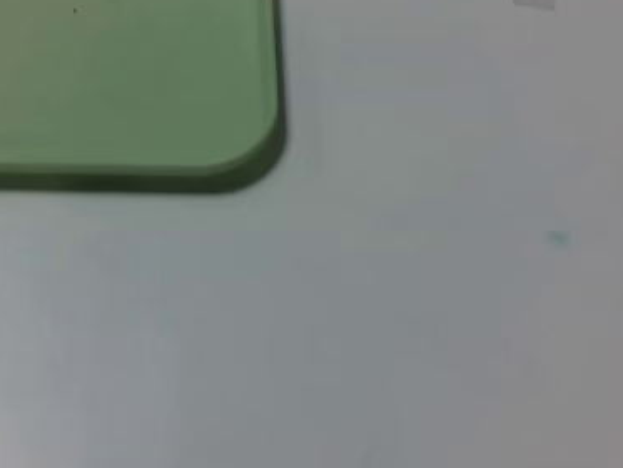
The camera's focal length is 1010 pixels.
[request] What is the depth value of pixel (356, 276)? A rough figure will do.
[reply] 0.40 m
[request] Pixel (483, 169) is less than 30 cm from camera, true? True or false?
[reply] false
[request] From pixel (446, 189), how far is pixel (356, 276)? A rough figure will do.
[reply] 0.06 m
